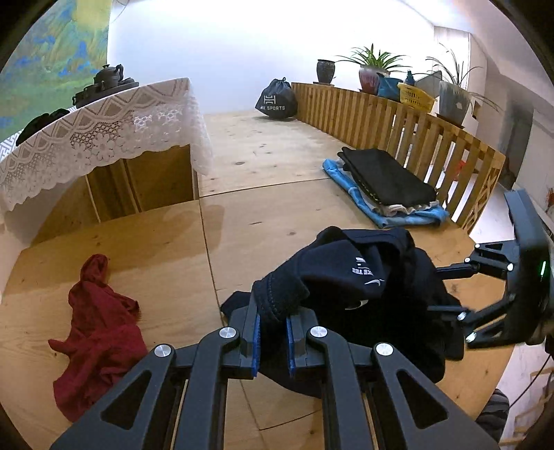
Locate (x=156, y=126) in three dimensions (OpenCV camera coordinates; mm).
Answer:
(-237, -219, 350)

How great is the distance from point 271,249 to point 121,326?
28.9 centimetres

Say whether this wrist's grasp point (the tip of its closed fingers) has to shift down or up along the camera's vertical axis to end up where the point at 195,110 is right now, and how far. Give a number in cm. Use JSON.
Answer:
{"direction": "up", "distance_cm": 28.7}

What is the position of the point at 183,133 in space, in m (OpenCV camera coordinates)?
(-0.186, -0.210, 0.384)

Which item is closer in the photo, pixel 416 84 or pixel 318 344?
pixel 318 344

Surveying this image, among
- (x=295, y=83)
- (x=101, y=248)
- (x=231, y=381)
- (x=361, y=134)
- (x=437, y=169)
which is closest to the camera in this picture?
(x=231, y=381)

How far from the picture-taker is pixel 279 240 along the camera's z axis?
412 millimetres

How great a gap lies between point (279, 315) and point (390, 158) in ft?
2.244

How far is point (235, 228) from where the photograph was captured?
1.417ft

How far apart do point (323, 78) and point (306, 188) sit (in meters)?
0.993

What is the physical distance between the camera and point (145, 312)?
27.7 cm

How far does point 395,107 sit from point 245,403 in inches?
36.16

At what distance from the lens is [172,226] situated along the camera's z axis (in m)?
0.426

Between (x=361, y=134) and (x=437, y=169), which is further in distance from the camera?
(x=361, y=134)

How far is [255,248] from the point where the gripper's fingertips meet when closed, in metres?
0.265

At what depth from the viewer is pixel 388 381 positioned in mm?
48

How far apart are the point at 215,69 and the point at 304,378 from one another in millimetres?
1727

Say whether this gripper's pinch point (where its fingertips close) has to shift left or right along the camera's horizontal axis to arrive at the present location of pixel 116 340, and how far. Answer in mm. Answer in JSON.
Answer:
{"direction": "left", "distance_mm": 202}

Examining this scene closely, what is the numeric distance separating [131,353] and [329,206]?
49.7cm

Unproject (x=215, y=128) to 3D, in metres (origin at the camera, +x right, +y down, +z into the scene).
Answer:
(-0.300, -0.557, 1.009)

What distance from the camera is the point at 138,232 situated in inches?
16.07

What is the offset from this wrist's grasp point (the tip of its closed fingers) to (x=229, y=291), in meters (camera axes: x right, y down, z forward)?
(-0.066, 0.057, 0.191)

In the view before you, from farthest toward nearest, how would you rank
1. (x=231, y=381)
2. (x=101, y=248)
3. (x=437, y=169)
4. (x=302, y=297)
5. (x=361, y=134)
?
1. (x=361, y=134)
2. (x=437, y=169)
3. (x=101, y=248)
4. (x=231, y=381)
5. (x=302, y=297)

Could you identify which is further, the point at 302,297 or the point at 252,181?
the point at 252,181

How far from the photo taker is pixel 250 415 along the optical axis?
186mm

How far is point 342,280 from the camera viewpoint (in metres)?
0.105

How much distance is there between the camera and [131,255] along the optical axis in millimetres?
358
